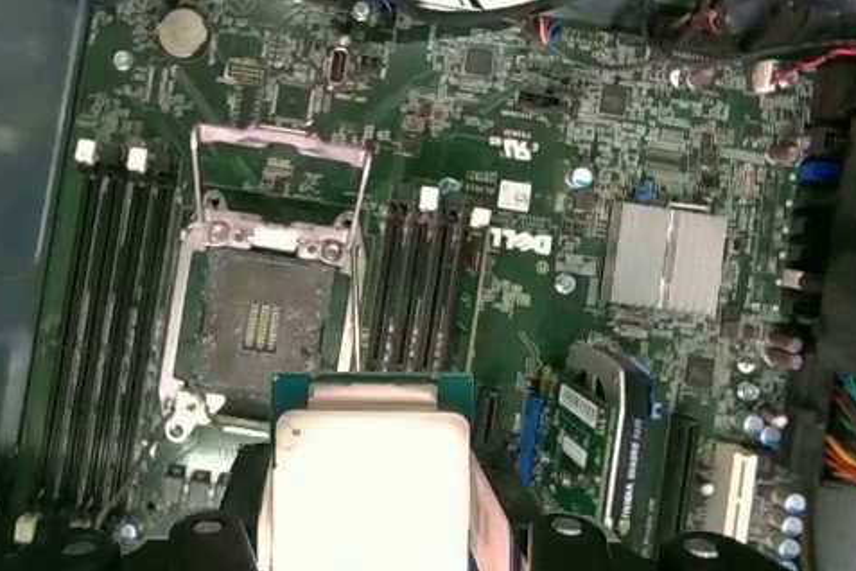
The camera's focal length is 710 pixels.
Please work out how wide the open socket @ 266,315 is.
7.6 cm
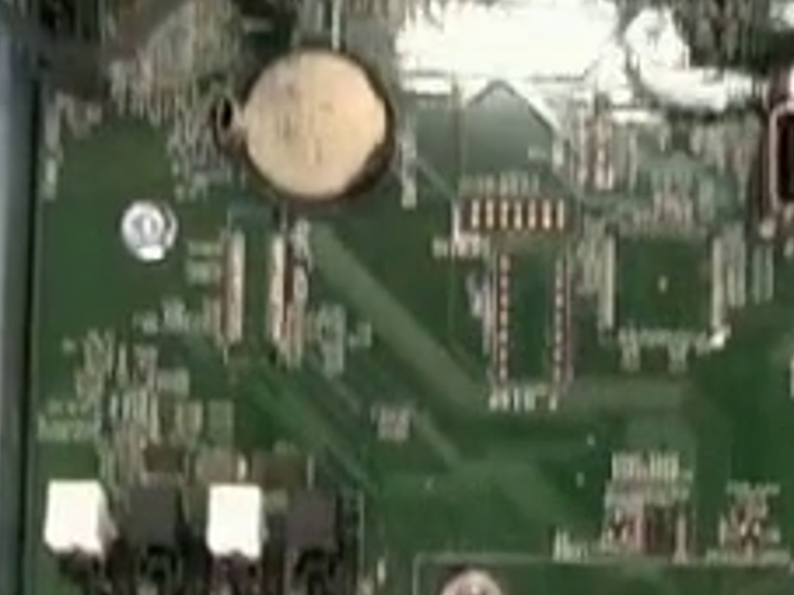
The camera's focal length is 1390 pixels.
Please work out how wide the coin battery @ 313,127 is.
2.1 cm
